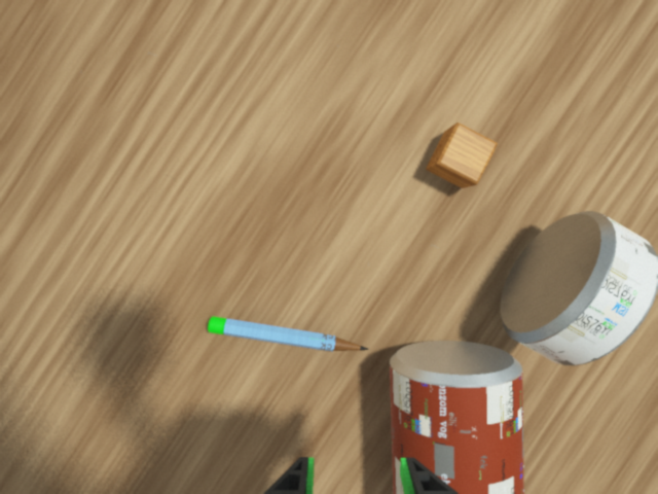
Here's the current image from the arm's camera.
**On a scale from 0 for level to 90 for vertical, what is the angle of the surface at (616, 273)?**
Approx. 12 degrees

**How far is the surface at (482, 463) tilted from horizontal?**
Approx. 3 degrees

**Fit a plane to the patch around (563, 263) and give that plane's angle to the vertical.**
Approx. 0 degrees

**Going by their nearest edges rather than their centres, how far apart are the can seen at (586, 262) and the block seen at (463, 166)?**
Approx. 55 millimetres

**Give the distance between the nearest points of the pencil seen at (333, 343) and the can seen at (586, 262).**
Approx. 85 millimetres

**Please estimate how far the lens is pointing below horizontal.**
Approx. 86 degrees

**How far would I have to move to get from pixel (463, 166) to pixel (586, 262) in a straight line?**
Approx. 85 millimetres

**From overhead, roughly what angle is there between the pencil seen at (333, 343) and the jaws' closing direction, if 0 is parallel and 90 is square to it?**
Approx. 10 degrees

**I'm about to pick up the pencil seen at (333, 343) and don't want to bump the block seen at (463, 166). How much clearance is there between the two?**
Approx. 122 millimetres

